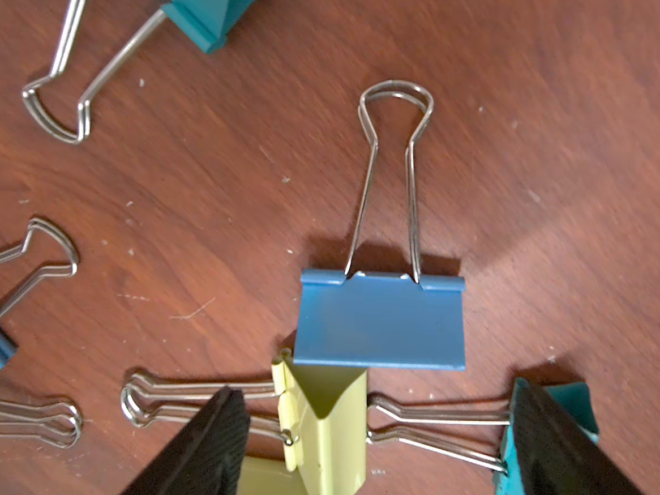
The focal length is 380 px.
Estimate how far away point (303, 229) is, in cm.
12.3
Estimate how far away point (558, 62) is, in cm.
10.1
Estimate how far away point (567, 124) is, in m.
0.107
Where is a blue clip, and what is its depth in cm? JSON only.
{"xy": [371, 319], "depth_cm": 11.6}
